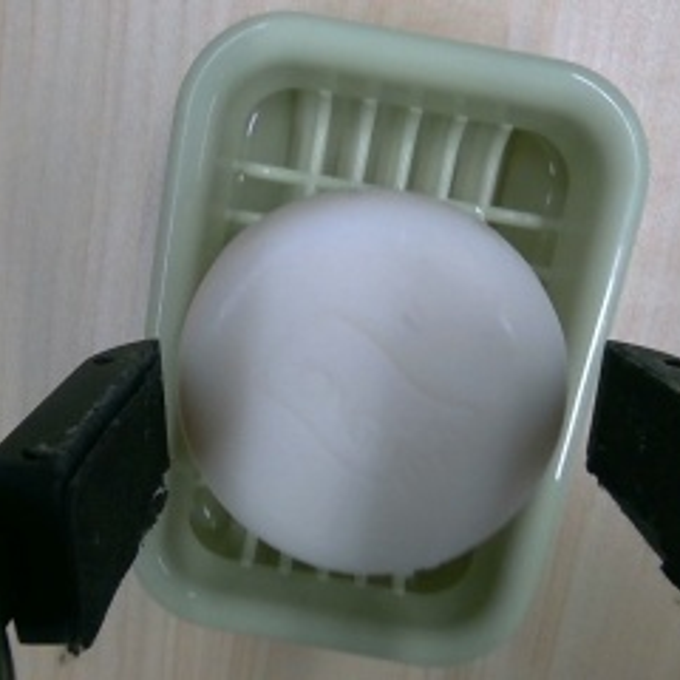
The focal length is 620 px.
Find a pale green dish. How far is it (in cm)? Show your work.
Pixel: (332, 106)
Endpoints: (321, 643), (430, 41)
Apparent size = √((430 − 321)² + (643 − 41)²) = 612 px
Physical size ≈ 12.0 cm
Distance = focal length × physical size / apparent size = 620 × 12.0 / 612 = 12.2 cm
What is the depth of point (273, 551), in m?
0.140
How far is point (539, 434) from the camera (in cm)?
8.5
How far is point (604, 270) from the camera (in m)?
0.109
